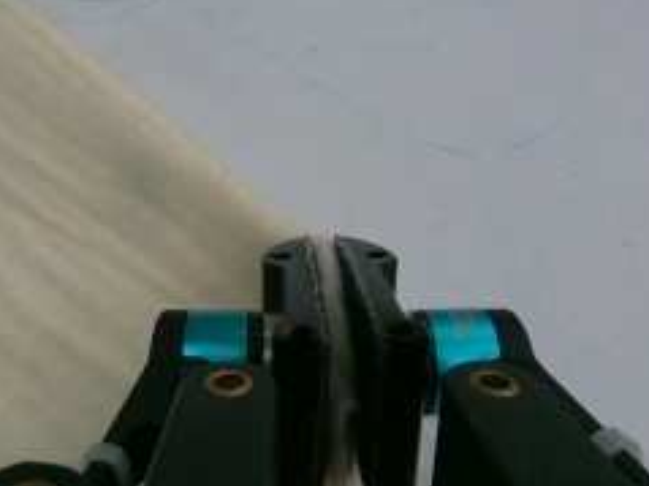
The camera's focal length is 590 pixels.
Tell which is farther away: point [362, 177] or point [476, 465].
point [362, 177]

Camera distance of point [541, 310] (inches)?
6

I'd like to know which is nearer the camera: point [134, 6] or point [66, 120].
point [66, 120]

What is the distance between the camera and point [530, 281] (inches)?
6

